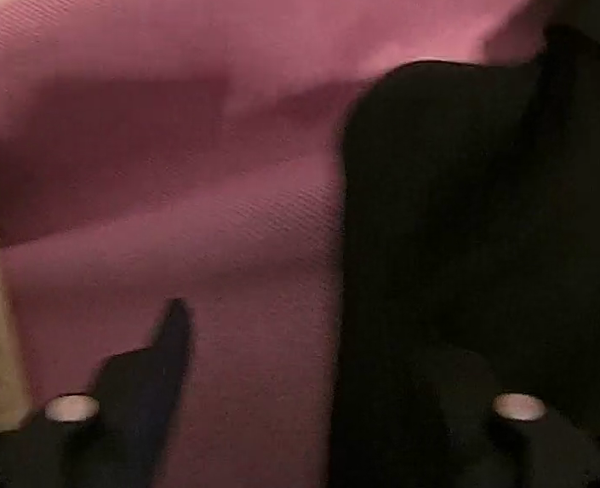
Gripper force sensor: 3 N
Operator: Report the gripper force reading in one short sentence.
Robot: The gripper force sensor reads 3 N.
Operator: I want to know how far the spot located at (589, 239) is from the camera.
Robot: about 15 cm
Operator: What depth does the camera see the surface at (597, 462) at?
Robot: about 7 cm
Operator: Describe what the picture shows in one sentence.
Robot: A close, blurry view past two dark gripper fingers shows pinkish fabric with soft folds on the left and a large black shape on the right.
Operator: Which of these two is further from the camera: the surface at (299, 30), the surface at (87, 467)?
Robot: the surface at (299, 30)
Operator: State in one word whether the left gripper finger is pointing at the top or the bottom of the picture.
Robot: Top
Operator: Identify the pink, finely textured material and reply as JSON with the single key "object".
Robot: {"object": "fabric"}
